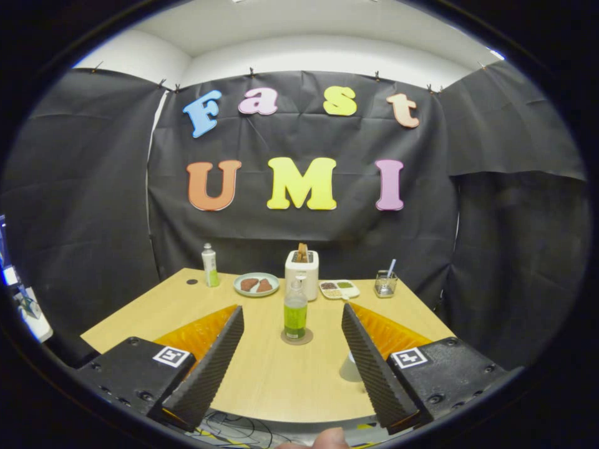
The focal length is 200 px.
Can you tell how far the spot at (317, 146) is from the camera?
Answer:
roughly 0.949 m
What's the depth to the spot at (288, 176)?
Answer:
roughly 0.966 m
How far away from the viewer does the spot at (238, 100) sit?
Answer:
roughly 0.928 m
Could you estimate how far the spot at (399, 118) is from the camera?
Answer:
roughly 0.890 m
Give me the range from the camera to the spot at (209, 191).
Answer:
roughly 0.977 m
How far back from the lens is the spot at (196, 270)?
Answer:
roughly 0.947 m
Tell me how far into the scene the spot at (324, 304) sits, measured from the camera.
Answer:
roughly 0.678 m
